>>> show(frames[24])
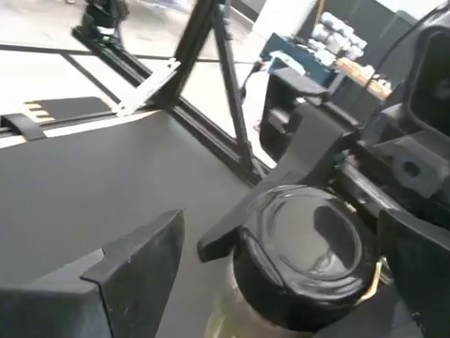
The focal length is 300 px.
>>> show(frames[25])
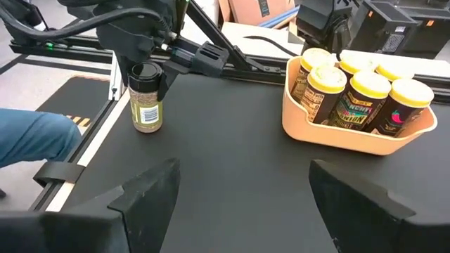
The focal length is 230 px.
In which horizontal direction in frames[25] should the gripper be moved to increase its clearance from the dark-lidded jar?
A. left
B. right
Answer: B
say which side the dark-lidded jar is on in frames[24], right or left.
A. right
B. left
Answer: A
